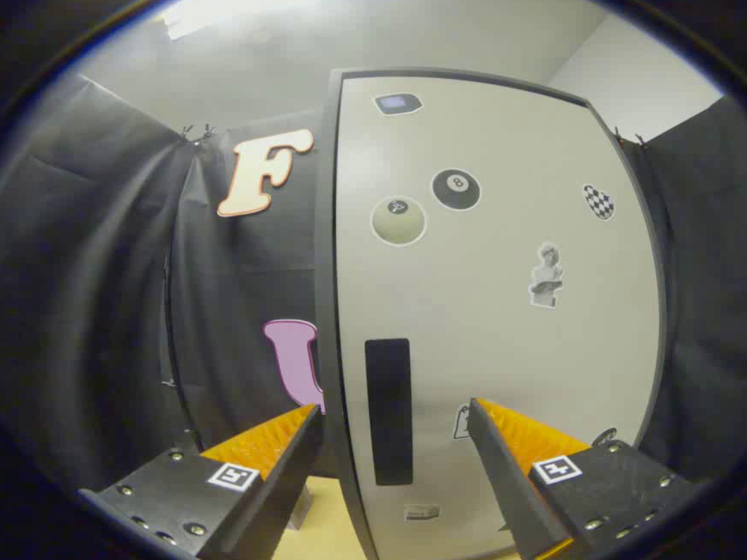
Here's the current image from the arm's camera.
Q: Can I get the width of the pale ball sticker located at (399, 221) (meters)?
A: 0.035m
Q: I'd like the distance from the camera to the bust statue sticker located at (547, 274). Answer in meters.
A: 0.179m
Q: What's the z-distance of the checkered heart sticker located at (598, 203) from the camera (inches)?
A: 7.4in
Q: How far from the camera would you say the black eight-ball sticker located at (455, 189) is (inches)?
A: 7.1in
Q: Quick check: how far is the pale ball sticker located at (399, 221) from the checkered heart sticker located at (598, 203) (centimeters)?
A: 17.9cm
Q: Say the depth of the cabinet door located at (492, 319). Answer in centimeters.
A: 17.3cm
